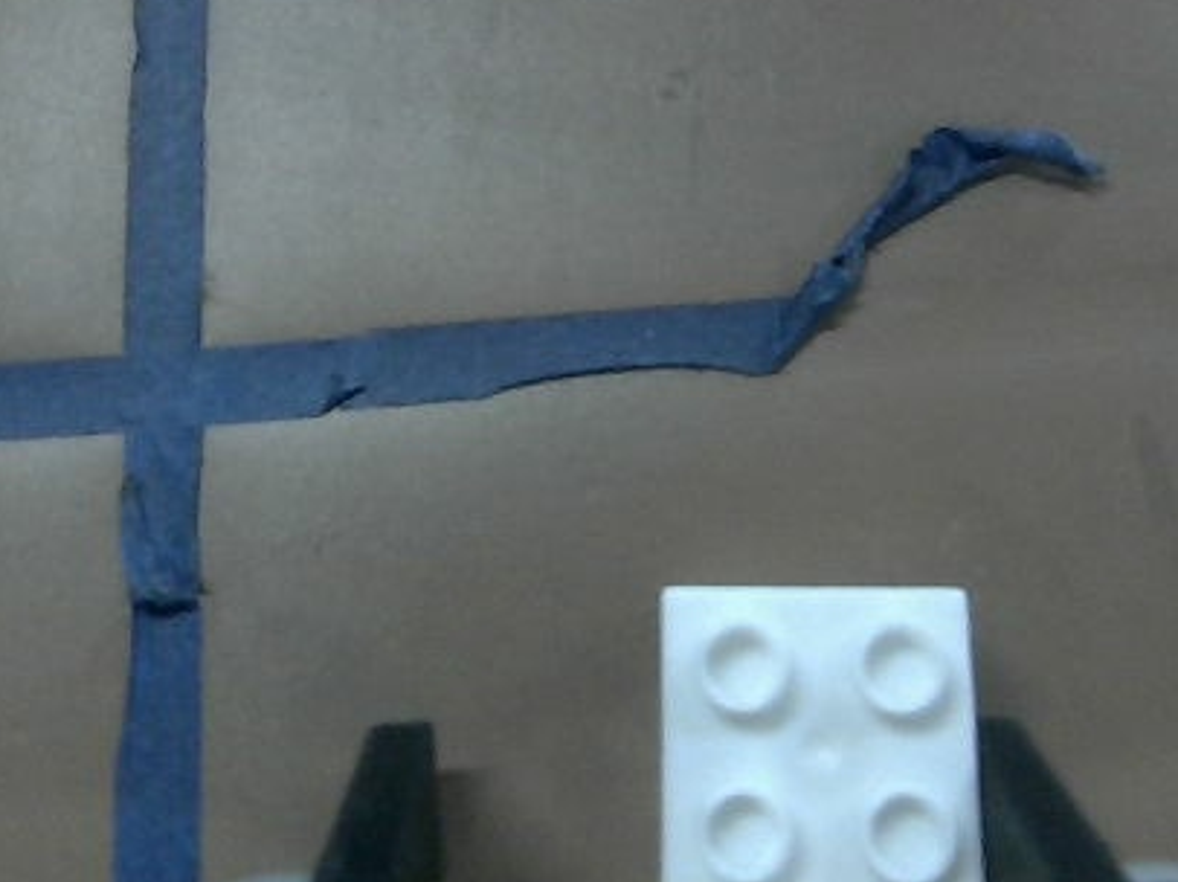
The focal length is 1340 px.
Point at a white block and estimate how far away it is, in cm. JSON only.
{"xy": [822, 738], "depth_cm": 13.9}
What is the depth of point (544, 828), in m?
0.154
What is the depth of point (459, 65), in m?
0.181
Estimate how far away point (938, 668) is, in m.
0.140
